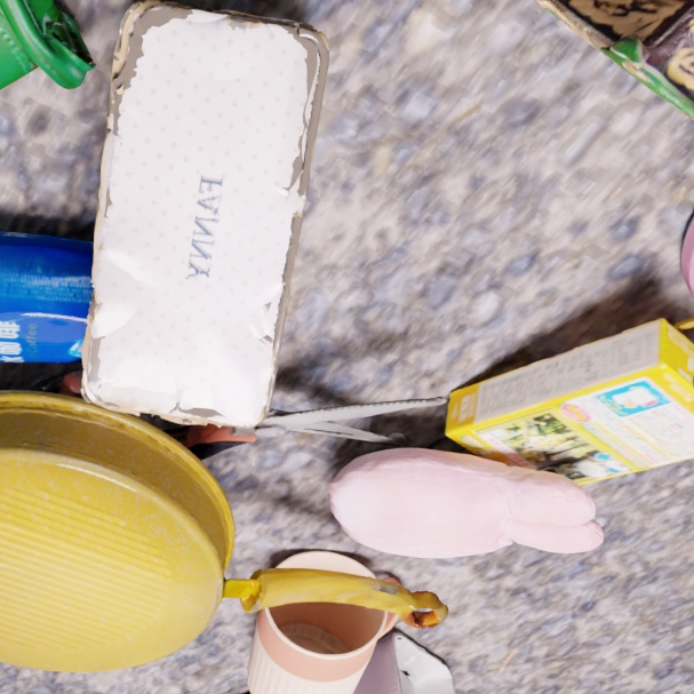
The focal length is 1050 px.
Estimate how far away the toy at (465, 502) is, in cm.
62.4
